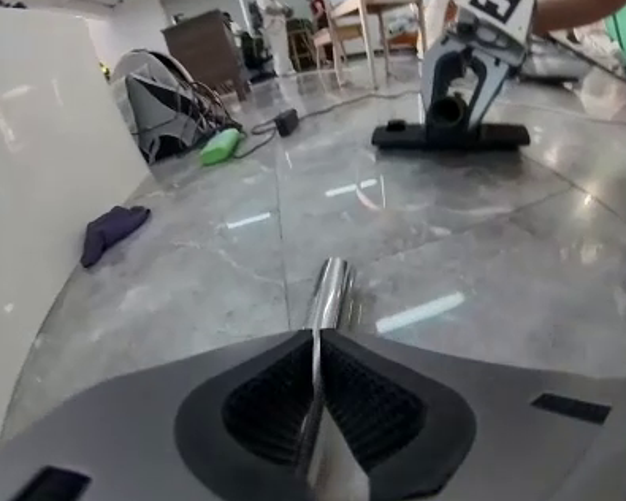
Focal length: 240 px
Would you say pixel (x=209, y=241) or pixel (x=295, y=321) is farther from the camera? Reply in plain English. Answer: Between pixel (x=209, y=241) and pixel (x=295, y=321), the greater distance from the camera belongs to pixel (x=209, y=241).
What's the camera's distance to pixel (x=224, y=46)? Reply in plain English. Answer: Pixel (x=224, y=46) sits 1.346 metres from the camera.
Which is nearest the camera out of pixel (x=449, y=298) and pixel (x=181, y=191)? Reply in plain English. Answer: Of pixel (x=449, y=298) and pixel (x=181, y=191), the lower depth value goes to pixel (x=449, y=298).
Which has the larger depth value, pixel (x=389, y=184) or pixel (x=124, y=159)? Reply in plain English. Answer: In terms of distance to the camera, between pixel (x=389, y=184) and pixel (x=124, y=159) the larger belongs to pixel (x=124, y=159).
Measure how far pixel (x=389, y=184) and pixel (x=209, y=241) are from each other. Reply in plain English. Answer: The real-world distance between pixel (x=389, y=184) and pixel (x=209, y=241) is approximately 0.268 metres.
